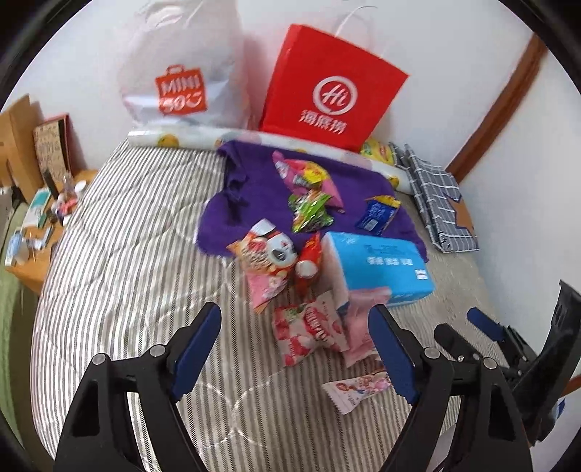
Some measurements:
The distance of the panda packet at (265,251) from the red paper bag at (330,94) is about 35.0 cm.
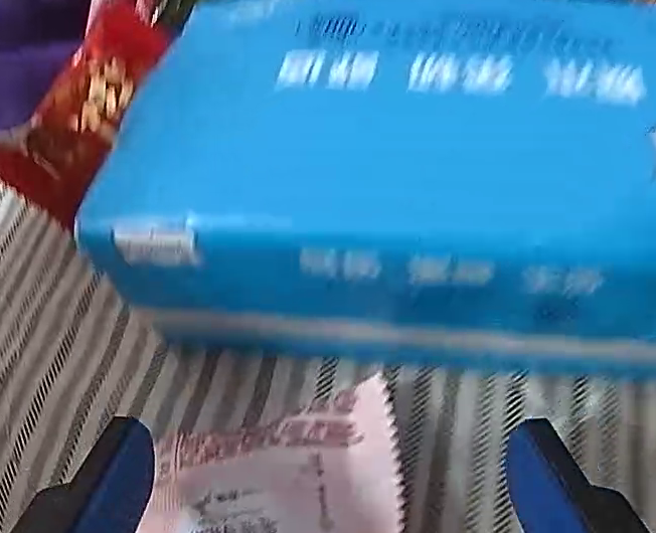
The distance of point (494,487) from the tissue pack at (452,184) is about 7.2 cm.
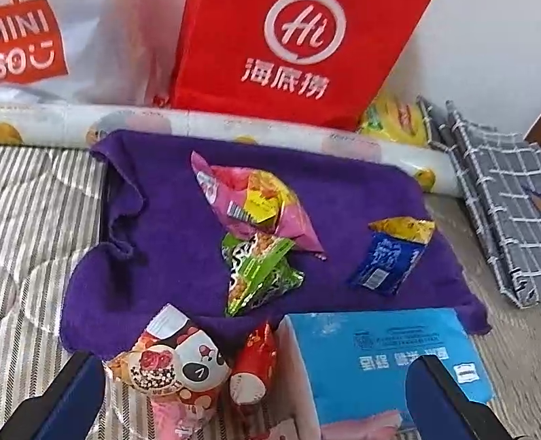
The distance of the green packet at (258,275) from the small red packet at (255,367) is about 7.0 cm.
